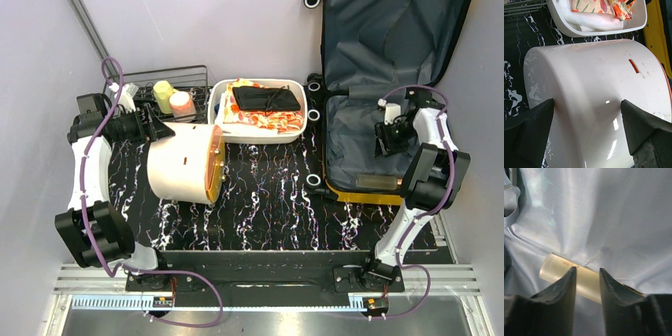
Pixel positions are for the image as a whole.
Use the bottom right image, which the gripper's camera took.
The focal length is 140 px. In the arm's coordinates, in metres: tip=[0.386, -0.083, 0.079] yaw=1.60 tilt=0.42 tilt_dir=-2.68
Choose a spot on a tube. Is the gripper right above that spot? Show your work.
Tube: pixel (558, 267)
Going straight down, the gripper lands at: (594, 251)
Error right in the image ~ -0.054 m
Error up in the image ~ -0.029 m
Image right, in the arm's axes = (cos(yaw), sin(yaw)) = (cos(1.60), sin(1.60)) = (-0.029, 1.000)
Image up, in the arm's axes = (-sin(yaw), cos(yaw)) = (-1.000, -0.029)
Move = error right * image right + error up * image up = -0.054 * (-0.029, 1.000) + (-0.029) * (-1.000, -0.029) = (0.031, -0.053) m
Goal = tip + move = (0.386, -0.083) + (0.031, -0.053) = (0.417, -0.136) m
Length of the move = sqrt(0.031**2 + (-0.053)**2) = 0.061 m
Lined up (within 0.02 m)? 0.061 >= 0.02, so no
